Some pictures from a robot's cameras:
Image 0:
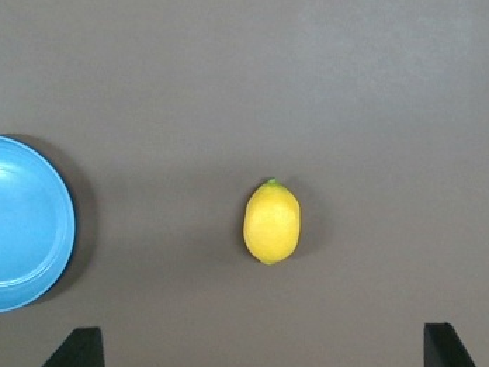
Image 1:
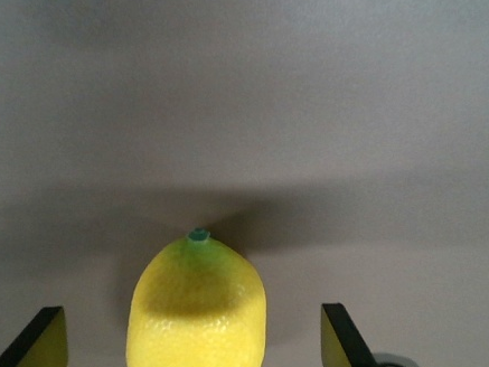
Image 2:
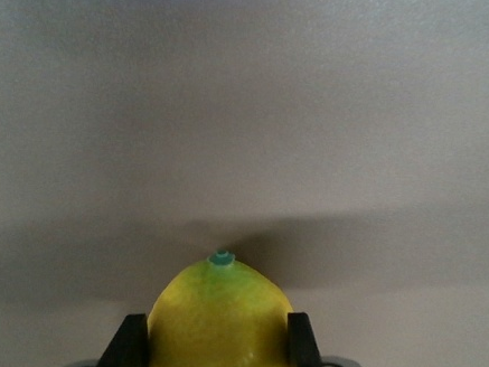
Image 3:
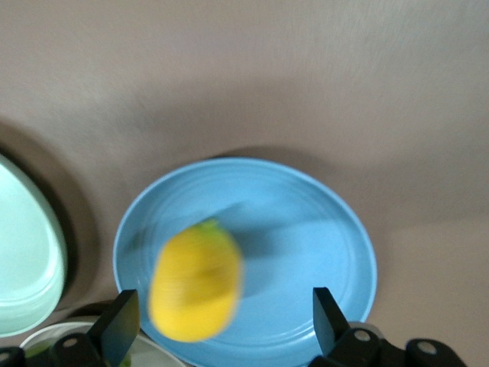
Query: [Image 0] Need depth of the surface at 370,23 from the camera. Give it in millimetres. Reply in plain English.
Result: The range from the camera to the surface at 370,23 is 583 mm.
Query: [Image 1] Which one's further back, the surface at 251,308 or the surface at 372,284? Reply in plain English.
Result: Given the surface at 251,308 and the surface at 372,284, the farther one from the lens is the surface at 372,284.
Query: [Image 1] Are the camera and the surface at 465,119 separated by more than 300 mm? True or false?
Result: False
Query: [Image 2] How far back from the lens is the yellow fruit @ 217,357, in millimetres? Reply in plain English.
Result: From the lens, the yellow fruit @ 217,357 is about 140 mm away.
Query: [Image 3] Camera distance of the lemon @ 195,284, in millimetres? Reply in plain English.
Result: From the lens, the lemon @ 195,284 is about 182 mm away.
